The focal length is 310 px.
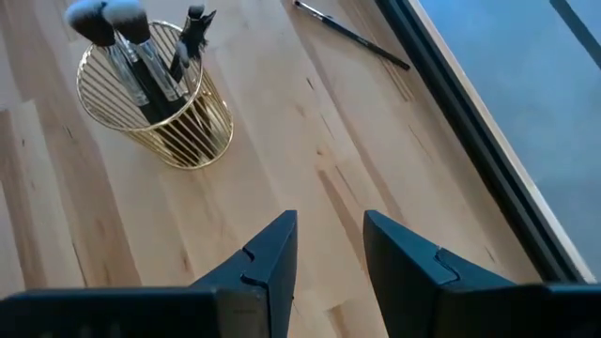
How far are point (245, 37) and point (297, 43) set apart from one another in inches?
2.12

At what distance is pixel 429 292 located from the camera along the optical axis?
62mm

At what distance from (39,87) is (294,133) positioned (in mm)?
254

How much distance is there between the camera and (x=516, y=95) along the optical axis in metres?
1.252

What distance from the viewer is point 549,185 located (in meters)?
1.168

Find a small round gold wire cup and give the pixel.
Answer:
(155, 98)

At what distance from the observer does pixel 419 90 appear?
30.6 centimetres

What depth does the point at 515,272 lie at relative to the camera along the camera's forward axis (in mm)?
266

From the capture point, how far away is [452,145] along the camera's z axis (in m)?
0.293

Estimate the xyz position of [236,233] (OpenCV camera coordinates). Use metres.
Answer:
(-0.059, 0.055, 0.268)

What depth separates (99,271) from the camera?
0.846ft

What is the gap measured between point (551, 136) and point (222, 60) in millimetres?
1405

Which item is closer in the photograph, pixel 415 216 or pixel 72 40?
pixel 415 216

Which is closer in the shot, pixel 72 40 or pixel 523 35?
pixel 72 40

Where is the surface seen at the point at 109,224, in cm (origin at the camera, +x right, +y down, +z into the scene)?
(-17.1, 4.8, 26.7)

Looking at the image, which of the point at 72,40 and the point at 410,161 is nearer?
the point at 410,161

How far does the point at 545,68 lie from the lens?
1285mm

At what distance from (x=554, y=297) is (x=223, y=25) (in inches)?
13.67
